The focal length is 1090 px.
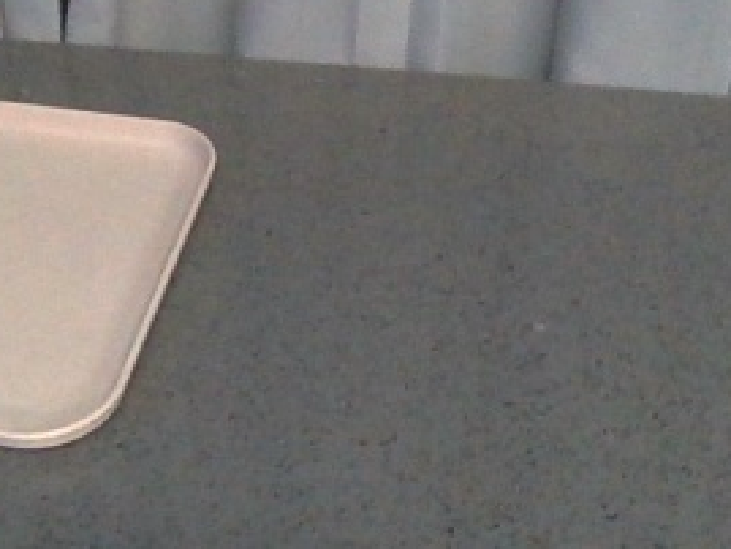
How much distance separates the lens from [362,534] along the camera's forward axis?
38.7 centimetres

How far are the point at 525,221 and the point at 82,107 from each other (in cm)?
25.3

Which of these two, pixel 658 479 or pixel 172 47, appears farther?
pixel 172 47

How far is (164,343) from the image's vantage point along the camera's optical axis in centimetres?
45.0

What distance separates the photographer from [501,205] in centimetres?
54.7

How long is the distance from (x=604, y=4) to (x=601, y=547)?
32.0cm

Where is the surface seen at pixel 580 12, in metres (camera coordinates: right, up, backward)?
(0.119, 0.147, -0.610)

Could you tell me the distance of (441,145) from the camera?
0.589m

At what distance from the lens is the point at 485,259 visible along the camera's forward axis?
510 millimetres

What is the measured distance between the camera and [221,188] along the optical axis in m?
0.542

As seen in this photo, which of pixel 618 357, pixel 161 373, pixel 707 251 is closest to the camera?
pixel 161 373

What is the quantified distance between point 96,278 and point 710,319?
0.877 feet

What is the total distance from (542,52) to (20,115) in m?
0.307

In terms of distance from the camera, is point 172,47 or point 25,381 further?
point 172,47

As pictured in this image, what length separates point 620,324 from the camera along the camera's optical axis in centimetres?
48.2

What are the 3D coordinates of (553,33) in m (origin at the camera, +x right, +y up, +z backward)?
(0.108, 0.140, -0.636)

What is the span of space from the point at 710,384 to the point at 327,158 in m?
0.218

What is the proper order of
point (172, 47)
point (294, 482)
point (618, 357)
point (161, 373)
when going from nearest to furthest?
point (294, 482) < point (161, 373) < point (618, 357) < point (172, 47)

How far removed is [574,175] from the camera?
0.571 metres

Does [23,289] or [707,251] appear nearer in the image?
[23,289]

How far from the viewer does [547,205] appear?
0.549 meters

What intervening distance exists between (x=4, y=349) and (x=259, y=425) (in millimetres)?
113

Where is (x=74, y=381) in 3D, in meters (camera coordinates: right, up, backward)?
(-0.116, -0.043, -0.429)
